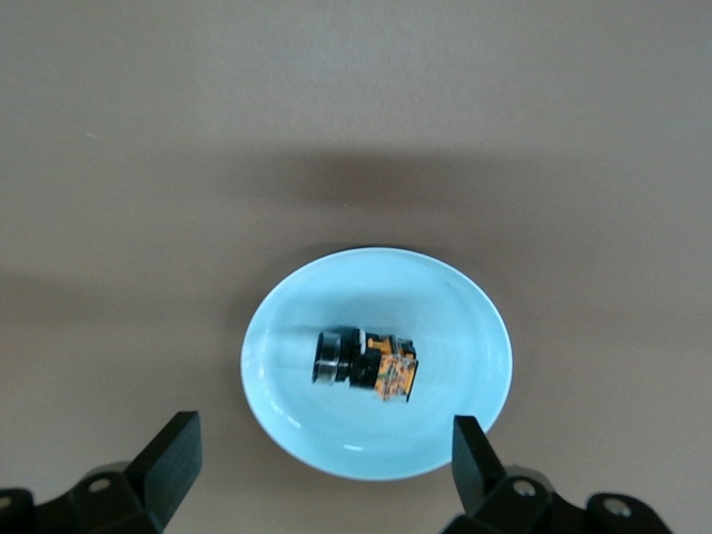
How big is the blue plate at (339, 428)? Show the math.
True span ≈ 18.5 cm
Edge pixels: (241, 364), (511, 364)
Span in the image = 511 − 241 = 270 px
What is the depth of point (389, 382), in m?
0.287
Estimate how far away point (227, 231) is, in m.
0.283
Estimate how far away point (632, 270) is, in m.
0.289
